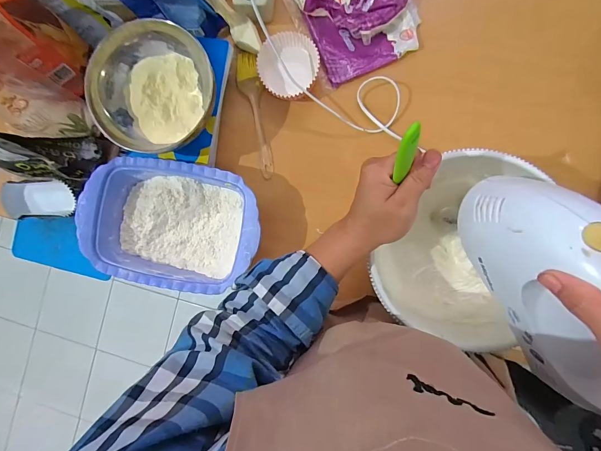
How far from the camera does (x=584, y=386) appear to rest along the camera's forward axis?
247 mm

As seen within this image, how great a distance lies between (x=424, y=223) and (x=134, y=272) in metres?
0.414

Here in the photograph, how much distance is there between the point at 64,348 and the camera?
4.955 feet

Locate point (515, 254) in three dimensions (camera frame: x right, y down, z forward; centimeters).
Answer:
(16.5, 2.2, 24.6)

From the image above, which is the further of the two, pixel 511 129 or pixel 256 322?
pixel 511 129

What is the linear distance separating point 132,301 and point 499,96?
1.540 meters

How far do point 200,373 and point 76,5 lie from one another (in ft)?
1.595

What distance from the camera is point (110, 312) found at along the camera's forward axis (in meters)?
1.371

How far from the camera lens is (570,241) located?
212 millimetres

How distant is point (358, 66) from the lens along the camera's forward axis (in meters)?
0.493

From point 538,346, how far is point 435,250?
0.175m

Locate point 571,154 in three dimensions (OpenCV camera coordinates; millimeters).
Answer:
(381, -99, 455)

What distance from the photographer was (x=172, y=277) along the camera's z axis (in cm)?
46.1

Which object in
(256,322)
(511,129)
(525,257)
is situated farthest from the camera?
(511,129)

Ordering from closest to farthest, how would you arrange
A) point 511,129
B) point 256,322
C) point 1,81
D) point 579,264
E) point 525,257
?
point 579,264 < point 525,257 < point 256,322 < point 1,81 < point 511,129

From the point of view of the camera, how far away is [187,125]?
458 millimetres

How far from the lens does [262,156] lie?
511 mm

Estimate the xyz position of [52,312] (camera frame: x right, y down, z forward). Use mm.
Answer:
(-1095, 386, 1391)

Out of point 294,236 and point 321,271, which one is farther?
point 294,236

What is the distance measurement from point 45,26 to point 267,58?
286mm

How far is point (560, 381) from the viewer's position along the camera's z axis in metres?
0.260

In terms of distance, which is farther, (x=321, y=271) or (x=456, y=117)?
(x=456, y=117)

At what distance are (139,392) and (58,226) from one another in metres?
0.433
